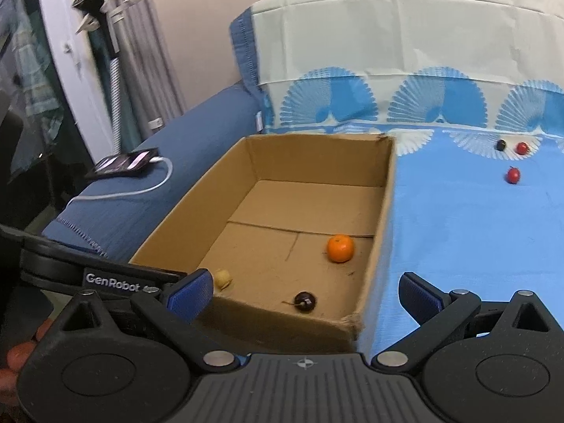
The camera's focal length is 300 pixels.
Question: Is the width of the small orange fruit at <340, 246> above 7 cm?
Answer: no

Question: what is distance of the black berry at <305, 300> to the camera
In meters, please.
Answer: 0.337 m

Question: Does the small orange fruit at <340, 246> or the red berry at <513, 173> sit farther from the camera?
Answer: the red berry

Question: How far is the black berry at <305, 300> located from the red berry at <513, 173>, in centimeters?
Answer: 47.5 cm

